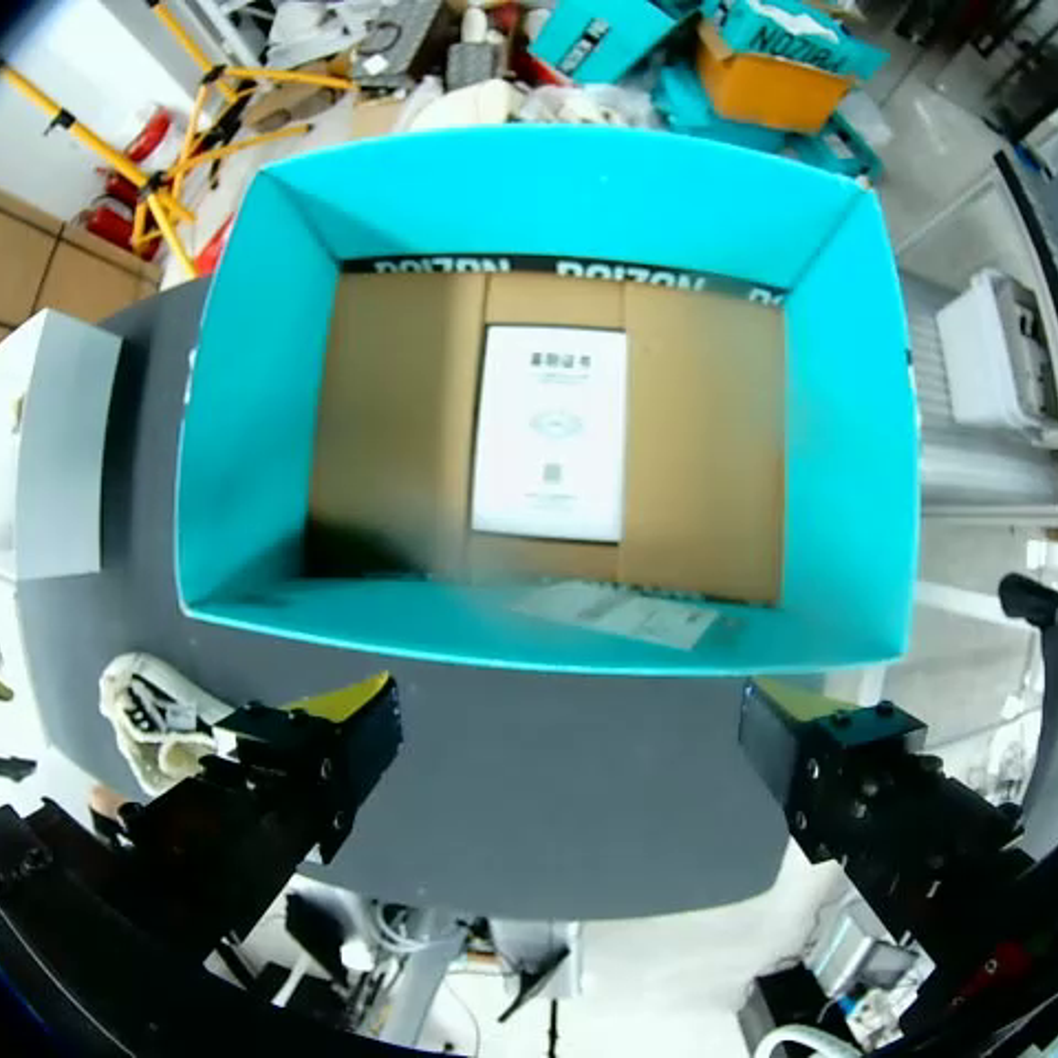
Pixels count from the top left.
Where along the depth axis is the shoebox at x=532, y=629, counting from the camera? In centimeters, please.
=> Roughly 23.5 centimeters from the viewpoint.
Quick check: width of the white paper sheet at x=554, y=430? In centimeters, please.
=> Looks like 11.1 centimeters.
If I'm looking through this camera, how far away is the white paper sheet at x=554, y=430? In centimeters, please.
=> It's 34.5 centimeters away.
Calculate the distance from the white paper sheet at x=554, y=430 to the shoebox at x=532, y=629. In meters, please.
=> Roughly 0.165 meters.
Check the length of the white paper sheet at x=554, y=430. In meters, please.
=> around 0.165 meters
